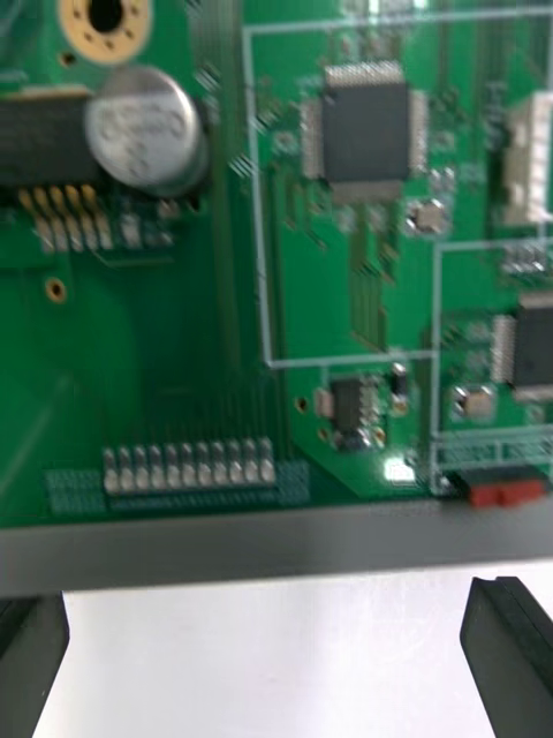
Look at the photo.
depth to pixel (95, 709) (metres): 0.248
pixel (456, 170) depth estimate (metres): 0.051
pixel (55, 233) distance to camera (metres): 0.052
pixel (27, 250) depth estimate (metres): 0.053
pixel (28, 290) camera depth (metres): 0.054
